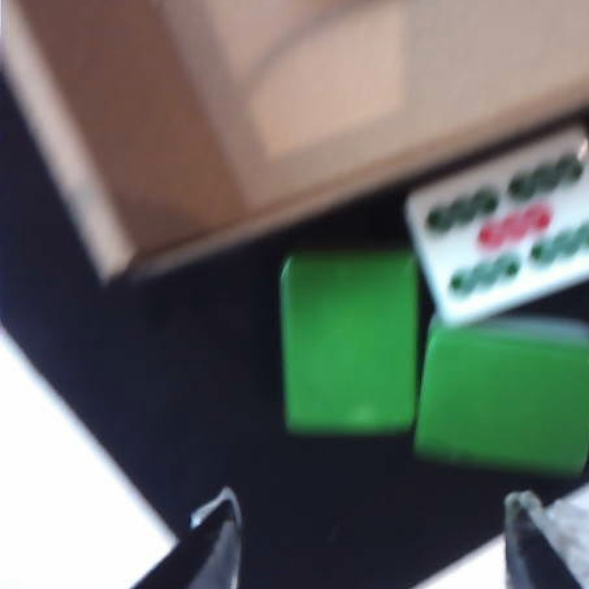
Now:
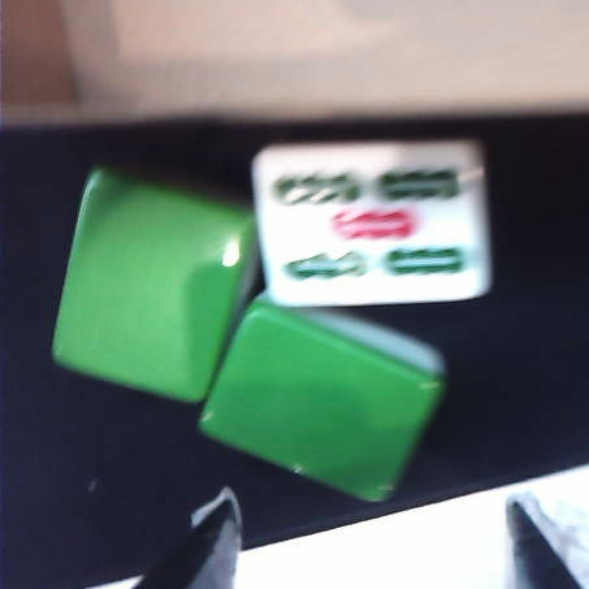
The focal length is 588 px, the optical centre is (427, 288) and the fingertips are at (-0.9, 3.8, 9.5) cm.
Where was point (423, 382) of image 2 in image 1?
out of view
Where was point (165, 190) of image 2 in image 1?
[339, 258]
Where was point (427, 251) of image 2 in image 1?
[562, 236]
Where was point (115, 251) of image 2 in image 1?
[315, 322]
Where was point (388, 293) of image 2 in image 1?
[538, 285]
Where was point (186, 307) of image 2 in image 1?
[380, 350]
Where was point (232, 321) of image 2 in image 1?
[419, 352]
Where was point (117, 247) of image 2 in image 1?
[316, 318]
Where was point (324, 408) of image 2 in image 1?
[512, 404]
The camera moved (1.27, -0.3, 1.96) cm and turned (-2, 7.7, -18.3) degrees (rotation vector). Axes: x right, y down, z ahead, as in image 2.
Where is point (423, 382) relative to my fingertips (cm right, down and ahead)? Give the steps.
Match in image 1: out of view, so can't triangulate
Depth by eye ≈ 12.5 cm
Right of the camera = (x - centre x) * depth / focal length = (423 - 427) * 12.5 / 588 = -0.1 cm
Down from the camera = (y - centre y) * depth / focal length = (382 - 288) * 12.5 / 588 = 2.0 cm
Offset = (right, down, depth) - fingertips = (-0.1, 2.0, 12.5) - (-0.9, 3.8, 9.5) = (0.8, -1.8, 3.0) cm
Would the fingertips close on that exact spot? no
